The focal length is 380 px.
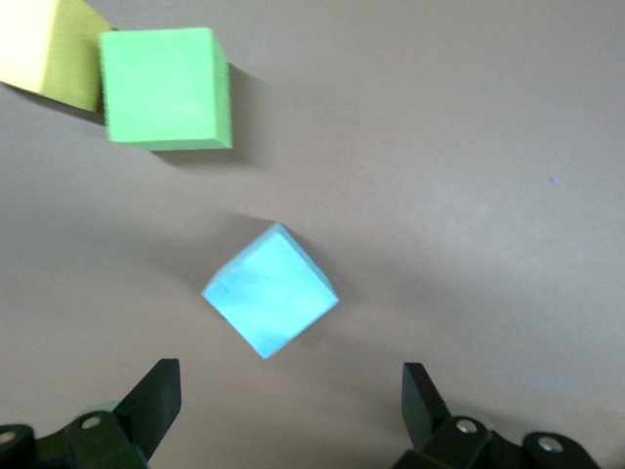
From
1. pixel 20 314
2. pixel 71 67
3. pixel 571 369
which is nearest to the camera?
pixel 71 67

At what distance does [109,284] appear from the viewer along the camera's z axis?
28.4cm

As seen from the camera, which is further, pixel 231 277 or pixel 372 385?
pixel 372 385

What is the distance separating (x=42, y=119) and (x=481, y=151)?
322 millimetres

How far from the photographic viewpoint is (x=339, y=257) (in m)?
0.296

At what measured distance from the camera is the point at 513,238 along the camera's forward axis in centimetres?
30.7

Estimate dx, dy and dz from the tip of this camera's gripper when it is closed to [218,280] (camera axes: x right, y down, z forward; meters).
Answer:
(-0.050, -0.036, 0.068)

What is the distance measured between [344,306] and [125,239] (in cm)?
17.4

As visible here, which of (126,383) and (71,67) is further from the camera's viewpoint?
(126,383)

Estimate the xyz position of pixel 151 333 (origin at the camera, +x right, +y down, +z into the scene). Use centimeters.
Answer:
(-12.7, 7.4, 29.3)

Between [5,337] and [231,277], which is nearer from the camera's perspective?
[231,277]

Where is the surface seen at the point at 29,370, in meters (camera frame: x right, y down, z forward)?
(-0.220, 0.102, 0.289)

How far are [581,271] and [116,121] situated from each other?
1.198 ft

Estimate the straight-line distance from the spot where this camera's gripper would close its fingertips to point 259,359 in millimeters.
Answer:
148

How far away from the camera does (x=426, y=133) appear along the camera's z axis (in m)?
0.287

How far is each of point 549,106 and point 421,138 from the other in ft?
0.345

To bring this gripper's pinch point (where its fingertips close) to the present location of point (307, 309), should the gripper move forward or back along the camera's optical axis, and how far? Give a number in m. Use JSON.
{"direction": "forward", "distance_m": 0.076}

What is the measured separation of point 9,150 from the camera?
0.262 meters

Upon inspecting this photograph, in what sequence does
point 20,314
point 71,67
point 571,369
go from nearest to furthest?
point 71,67 < point 20,314 < point 571,369

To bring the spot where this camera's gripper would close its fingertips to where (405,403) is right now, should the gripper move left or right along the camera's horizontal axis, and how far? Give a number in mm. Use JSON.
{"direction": "right", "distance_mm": 45}

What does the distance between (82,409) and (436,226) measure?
12.43 inches

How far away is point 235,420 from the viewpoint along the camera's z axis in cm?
31.1

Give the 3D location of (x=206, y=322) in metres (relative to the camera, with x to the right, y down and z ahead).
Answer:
(-0.085, 0.066, 0.295)

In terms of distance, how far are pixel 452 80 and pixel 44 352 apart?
37.2 centimetres

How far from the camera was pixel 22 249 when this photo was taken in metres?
0.274

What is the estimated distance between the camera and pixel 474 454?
93mm

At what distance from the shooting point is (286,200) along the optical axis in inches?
11.24
